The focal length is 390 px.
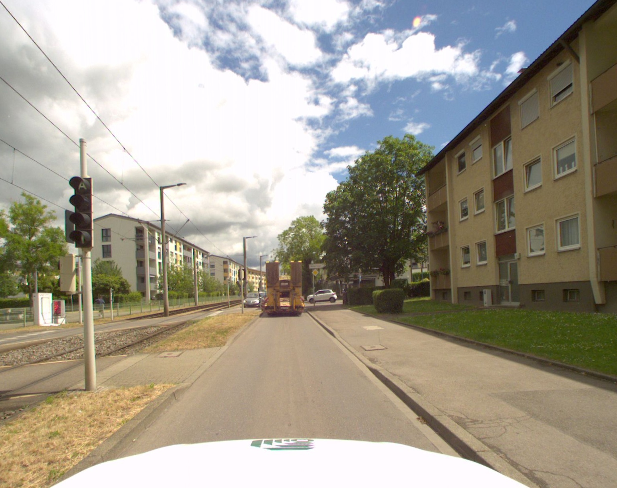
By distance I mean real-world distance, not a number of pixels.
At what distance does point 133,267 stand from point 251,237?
2244cm

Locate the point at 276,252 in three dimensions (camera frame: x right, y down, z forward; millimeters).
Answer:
(-5435, 1557, 61825)

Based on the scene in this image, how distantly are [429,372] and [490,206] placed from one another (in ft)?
54.8

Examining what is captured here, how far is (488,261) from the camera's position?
21131 millimetres

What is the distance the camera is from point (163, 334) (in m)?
14.4

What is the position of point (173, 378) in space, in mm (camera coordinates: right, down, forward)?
(-2421, 2361, 6502)

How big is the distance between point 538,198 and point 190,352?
15242mm

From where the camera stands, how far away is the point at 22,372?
7178 mm

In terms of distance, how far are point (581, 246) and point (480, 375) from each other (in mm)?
11209

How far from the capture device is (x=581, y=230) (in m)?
14.8

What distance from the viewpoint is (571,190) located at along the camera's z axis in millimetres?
15317

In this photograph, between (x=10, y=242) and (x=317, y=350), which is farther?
(x=10, y=242)

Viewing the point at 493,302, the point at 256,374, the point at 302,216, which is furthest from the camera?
the point at 302,216

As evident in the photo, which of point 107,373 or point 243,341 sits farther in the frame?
point 243,341

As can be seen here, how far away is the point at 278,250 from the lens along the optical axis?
2378 inches

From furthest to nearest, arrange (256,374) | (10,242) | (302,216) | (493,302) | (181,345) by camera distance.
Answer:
1. (302,216)
2. (10,242)
3. (493,302)
4. (181,345)
5. (256,374)

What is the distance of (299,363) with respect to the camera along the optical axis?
8.02 m

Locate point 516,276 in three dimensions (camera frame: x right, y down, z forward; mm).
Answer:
(9590, 1608, 18858)

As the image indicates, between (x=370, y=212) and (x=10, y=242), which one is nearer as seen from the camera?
(x=10, y=242)

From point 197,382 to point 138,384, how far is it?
3.40 feet

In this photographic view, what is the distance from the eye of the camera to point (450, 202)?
25363 mm

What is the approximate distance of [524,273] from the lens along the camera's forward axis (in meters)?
18.0

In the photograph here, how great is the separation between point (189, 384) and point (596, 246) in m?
13.9
